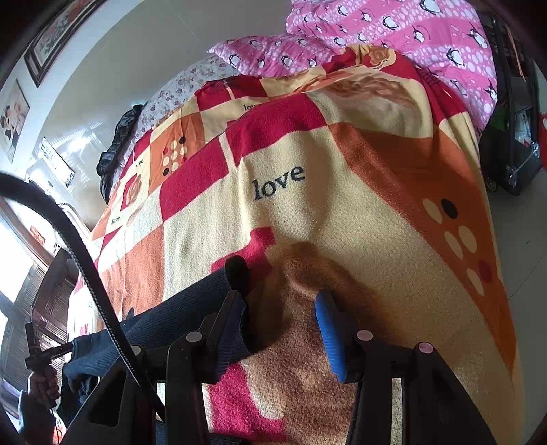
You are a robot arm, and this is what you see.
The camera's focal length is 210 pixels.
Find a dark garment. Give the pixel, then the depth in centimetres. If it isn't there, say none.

<112, 153>, 78.3 cm

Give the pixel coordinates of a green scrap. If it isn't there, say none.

none

